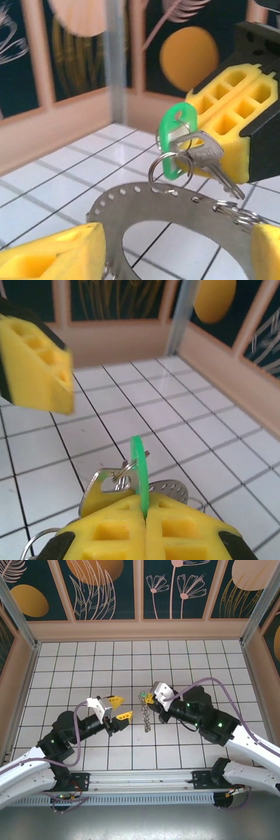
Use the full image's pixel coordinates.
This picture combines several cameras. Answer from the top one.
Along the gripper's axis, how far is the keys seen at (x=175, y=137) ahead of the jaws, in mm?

52 mm

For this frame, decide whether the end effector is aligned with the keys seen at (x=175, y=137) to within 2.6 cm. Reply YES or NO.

YES

